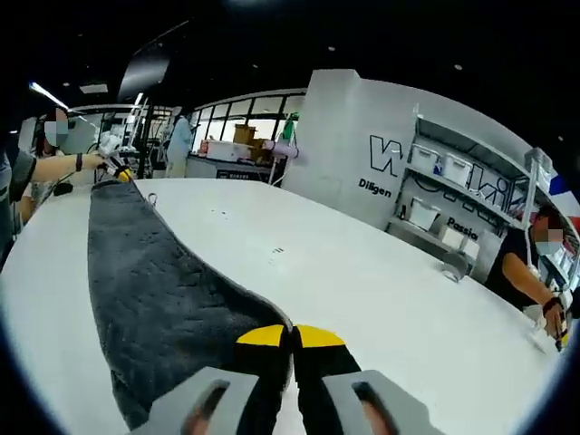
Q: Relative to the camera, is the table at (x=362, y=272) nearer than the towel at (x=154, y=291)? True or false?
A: False.
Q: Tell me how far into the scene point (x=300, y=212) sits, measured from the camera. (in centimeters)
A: 70.0 centimeters.
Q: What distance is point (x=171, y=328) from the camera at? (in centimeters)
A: 14.1 centimeters.
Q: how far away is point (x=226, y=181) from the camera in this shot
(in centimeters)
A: 93.0 centimeters.
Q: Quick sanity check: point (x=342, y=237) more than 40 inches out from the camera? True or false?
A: False.
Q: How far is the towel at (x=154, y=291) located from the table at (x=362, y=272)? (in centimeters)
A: 36.6 centimeters.
